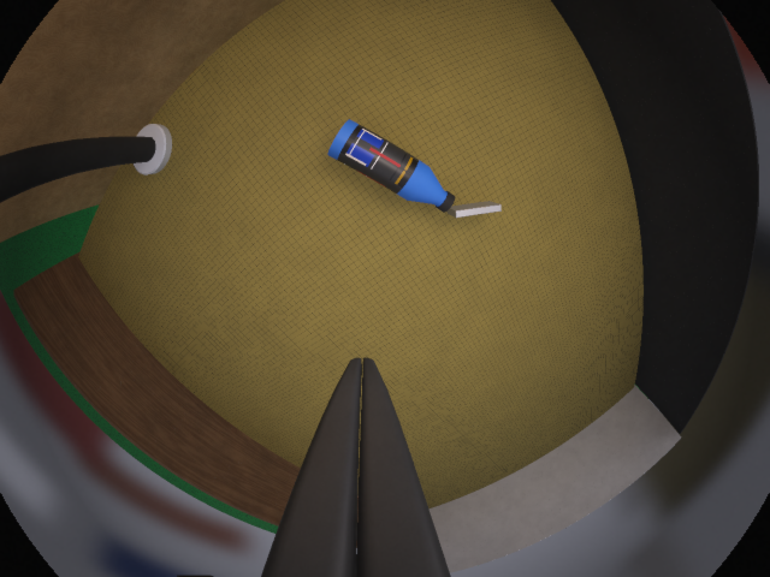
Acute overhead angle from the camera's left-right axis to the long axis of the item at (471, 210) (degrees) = 10°
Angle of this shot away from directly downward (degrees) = 25°
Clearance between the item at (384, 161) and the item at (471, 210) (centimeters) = 0.9 centimetres
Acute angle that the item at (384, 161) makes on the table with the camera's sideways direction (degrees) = 31°
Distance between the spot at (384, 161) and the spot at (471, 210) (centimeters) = 14.4 centimetres
